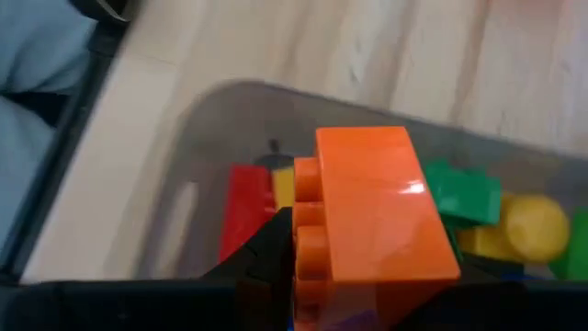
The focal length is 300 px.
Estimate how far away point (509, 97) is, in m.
0.19
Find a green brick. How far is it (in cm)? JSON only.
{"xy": [568, 267], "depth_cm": 11.4}
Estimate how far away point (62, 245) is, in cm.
18.0
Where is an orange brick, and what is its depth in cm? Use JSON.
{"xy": [377, 263], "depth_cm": 5.6}
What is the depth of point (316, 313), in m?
0.07
